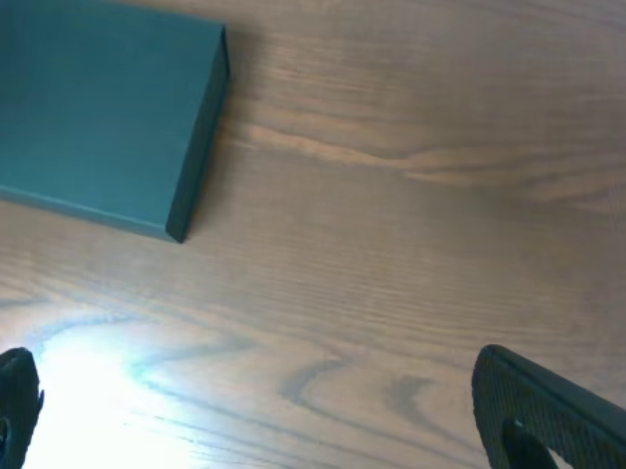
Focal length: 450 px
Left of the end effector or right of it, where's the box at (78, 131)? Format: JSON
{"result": "left"}
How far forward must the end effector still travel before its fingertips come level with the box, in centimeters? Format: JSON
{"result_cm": 28.3}
